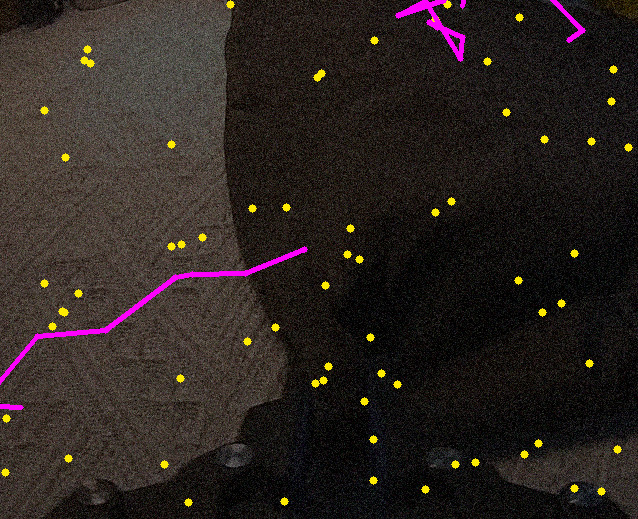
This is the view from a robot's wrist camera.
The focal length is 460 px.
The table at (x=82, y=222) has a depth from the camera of 16 centimeters.
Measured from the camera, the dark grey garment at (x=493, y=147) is 18 centimeters away.
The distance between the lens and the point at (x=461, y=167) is 17 centimeters.
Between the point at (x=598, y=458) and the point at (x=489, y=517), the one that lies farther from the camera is the point at (x=598, y=458).
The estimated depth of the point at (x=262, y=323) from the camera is 14 centimeters.
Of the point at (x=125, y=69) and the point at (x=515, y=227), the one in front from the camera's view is the point at (x=515, y=227).
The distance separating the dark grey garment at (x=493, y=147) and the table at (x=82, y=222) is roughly 17 centimeters.
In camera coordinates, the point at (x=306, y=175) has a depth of 17 centimeters.
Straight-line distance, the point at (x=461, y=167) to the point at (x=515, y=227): 3 centimeters.
